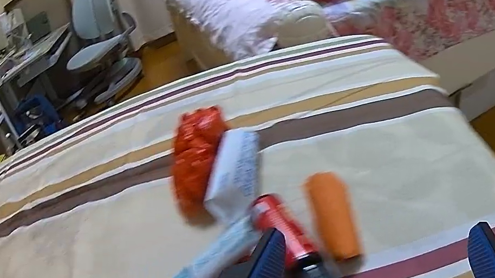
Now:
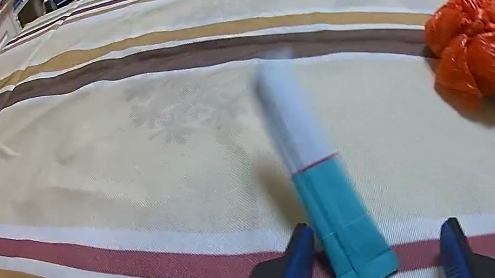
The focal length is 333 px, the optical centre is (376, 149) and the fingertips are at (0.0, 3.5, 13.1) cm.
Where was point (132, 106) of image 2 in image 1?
[35, 243]
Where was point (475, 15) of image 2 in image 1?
[184, 136]
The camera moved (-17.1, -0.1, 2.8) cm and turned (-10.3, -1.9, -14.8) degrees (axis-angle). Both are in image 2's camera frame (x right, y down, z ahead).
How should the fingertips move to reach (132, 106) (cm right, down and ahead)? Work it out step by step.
Same point in image 1: (35, 243)
Lens distortion: too large to triangulate
Depth ≈ 15.9 cm
Right of the camera ≈ -14.6 cm
Down from the camera ≈ -2.6 cm
From the fingertips = (right, down, depth) - fingertips = (-14.6, -2.6, 15.9) - (0.0, 3.5, 13.1) = (-14.6, -6.1, 2.8) cm
Between the fingers? no
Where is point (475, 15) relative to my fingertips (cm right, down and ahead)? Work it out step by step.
Same point in image 1: (184, 136)
Lens distortion: too large to triangulate
Depth ≈ 17.5 cm
Right of the camera ≈ 5.8 cm
Down from the camera ≈ -7.8 cm
From the fingertips = (right, down, depth) - fingertips = (5.8, -7.8, 17.5) - (0.0, 3.5, 13.1) = (5.8, -11.3, 4.4) cm
Between the fingers? no
